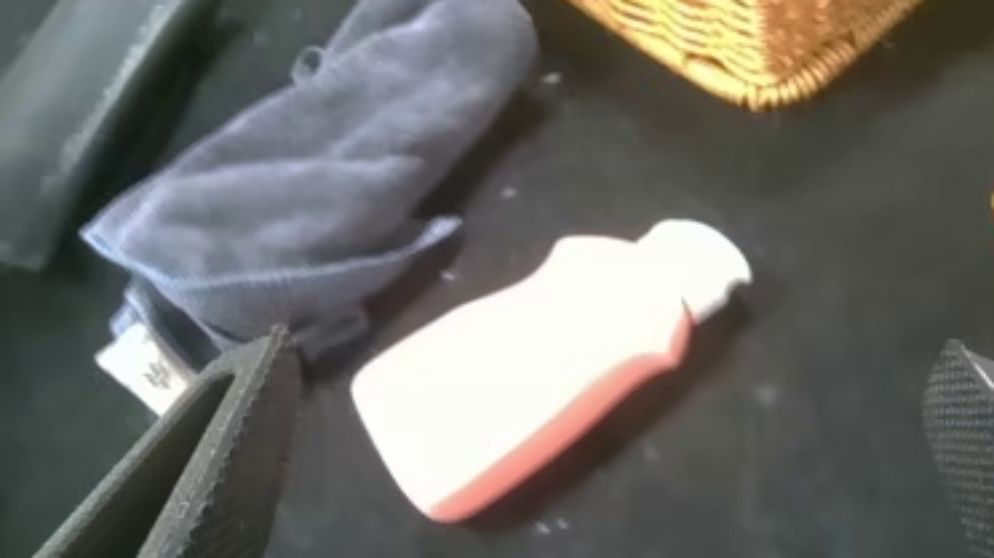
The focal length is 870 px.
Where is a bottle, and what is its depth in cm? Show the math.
Position in the image: (490, 388)
Endpoints: (386, 461), (721, 237)
Size in pixels = √((721 - 386)² + (461 - 237)²) = 403 px
True size ≈ 11.5 cm
Depth = focal length × true size / size in pixels = 870 × 11.5 / 403 = 24.8 cm
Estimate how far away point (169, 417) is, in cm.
10.1
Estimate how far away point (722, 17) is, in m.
0.270
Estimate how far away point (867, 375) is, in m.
0.241
